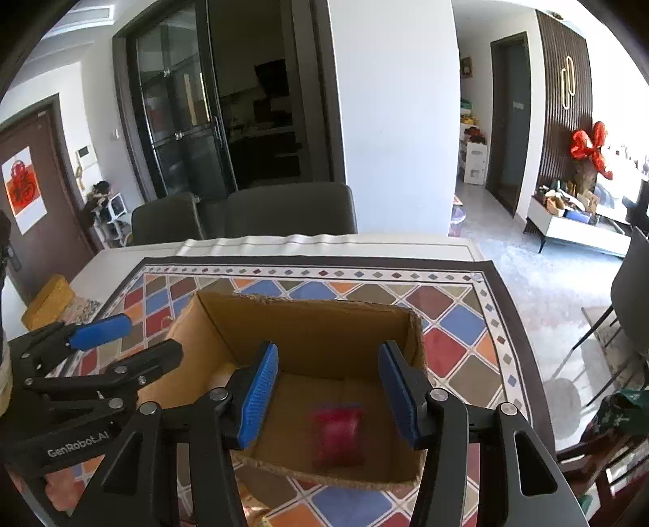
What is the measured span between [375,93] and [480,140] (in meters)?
2.58

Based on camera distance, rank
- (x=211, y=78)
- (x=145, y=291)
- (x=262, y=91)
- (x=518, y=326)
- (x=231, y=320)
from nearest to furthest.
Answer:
1. (x=231, y=320)
2. (x=518, y=326)
3. (x=145, y=291)
4. (x=211, y=78)
5. (x=262, y=91)

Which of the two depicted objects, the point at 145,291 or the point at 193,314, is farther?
the point at 145,291

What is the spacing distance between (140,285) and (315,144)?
1213mm

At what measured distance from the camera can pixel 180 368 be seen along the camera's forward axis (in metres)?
0.22

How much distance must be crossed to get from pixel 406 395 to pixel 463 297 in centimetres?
39.6

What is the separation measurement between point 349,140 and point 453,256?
893 millimetres

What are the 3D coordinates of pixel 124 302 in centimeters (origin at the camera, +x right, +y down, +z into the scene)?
(-53.3, 6.1, 49.2)

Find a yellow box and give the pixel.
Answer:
(48, 300)

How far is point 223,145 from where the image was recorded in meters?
1.28

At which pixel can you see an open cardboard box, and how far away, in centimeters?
(308, 320), 23.7 centimeters

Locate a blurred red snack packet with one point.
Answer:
[338,436]

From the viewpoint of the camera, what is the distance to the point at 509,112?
73.23 inches

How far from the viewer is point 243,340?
11.34 inches

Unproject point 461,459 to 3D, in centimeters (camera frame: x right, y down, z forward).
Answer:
(3.5, 4.8, 4.6)

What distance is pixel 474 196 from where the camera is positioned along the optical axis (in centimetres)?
255.1

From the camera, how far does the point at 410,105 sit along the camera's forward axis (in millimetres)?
935

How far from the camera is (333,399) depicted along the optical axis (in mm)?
287

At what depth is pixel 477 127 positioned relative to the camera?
8.289 ft

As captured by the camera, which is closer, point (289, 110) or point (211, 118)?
point (211, 118)
